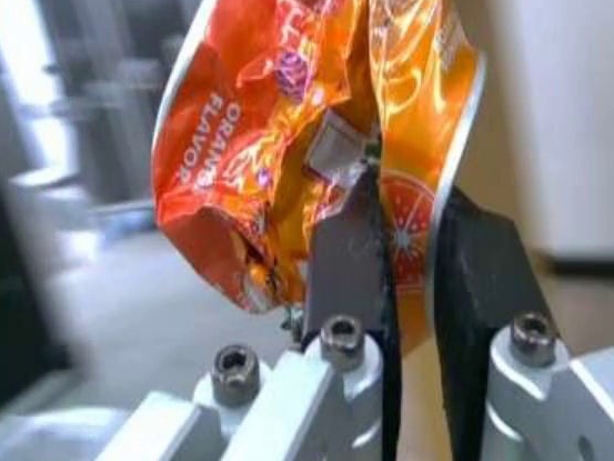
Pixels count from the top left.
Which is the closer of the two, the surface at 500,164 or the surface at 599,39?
the surface at 500,164
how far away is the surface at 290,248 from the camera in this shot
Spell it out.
fifteen centimetres
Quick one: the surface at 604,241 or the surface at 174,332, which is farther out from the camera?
the surface at 174,332
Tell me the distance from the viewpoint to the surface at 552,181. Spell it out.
one hundred thirteen centimetres
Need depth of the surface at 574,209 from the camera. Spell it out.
one hundred twelve centimetres
